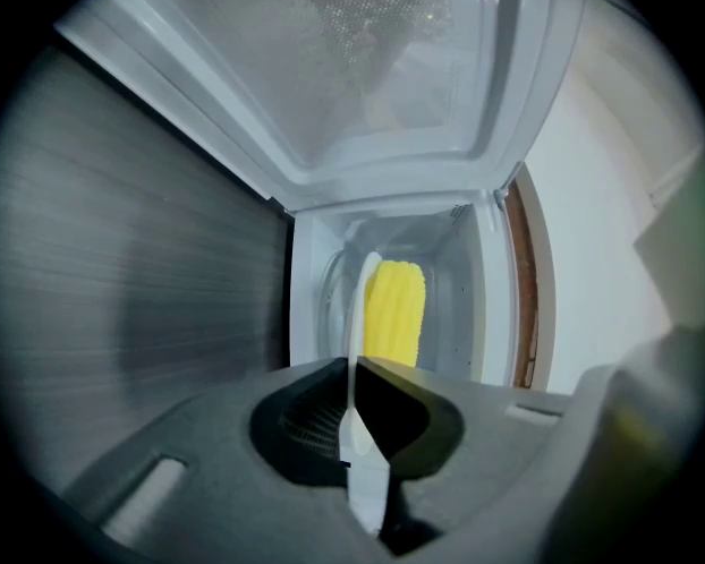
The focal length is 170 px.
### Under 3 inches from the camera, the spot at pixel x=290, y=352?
no

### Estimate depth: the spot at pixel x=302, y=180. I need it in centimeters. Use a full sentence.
The camera sees the spot at pixel x=302, y=180 at a depth of 14.4 centimeters.

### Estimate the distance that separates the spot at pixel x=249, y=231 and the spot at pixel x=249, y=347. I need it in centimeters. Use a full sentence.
The estimated distance from the spot at pixel x=249, y=347 to the spot at pixel x=249, y=231 is 11.7 centimeters.

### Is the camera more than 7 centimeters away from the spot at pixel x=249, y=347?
yes

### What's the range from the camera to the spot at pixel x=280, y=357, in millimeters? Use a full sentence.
From the viewpoint of this photo, the spot at pixel x=280, y=357 is 191 millimeters away.

